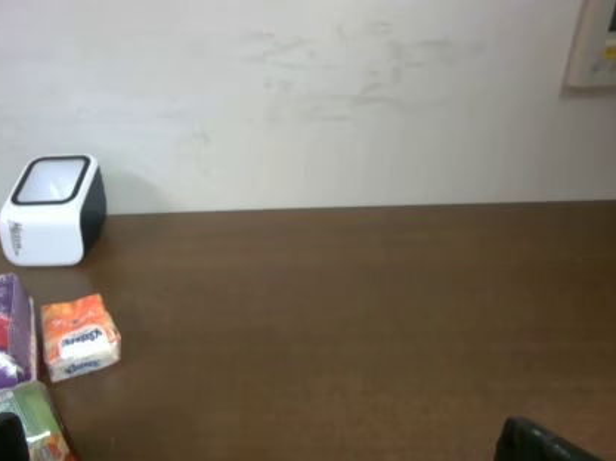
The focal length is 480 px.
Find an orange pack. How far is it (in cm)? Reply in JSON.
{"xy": [80, 333], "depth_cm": 36.9}
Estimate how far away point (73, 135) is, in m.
0.593
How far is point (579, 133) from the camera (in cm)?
57.3
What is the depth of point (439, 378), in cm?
34.5
